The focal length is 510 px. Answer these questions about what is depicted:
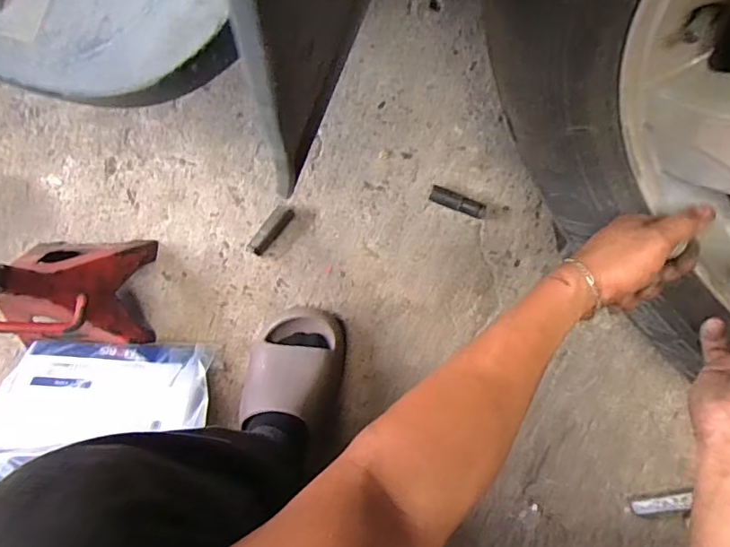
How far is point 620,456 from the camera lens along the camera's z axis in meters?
0.687

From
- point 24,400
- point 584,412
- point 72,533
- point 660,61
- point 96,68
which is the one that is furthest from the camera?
point 584,412

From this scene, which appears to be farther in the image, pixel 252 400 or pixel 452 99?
pixel 452 99

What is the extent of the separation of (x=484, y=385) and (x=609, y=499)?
42.6 centimetres

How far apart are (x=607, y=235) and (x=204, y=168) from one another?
0.549m

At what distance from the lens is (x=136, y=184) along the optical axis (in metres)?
0.749

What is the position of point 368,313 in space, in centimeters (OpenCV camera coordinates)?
(0.4, 5.5, 71.6)

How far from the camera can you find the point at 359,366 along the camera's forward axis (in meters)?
0.709

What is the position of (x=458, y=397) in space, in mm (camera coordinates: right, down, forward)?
(65, 88, 370)

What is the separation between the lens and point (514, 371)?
391 mm

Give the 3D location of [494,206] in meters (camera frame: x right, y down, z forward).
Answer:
(0.175, -0.091, 0.721)

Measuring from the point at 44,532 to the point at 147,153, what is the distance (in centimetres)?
64.2

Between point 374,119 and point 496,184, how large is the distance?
0.192 metres

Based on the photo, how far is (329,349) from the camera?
677mm

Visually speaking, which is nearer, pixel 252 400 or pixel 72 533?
pixel 72 533

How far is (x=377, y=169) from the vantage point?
2.396 ft

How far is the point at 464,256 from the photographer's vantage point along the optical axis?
2.333 ft

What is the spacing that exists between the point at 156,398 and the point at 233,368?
0.406ft

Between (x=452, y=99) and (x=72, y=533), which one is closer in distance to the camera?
(x=72, y=533)

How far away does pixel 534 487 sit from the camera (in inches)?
26.85

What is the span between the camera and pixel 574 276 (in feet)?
1.391

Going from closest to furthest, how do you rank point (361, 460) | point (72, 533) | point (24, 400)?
point (72, 533) → point (361, 460) → point (24, 400)

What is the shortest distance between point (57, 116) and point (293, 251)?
43.3 cm
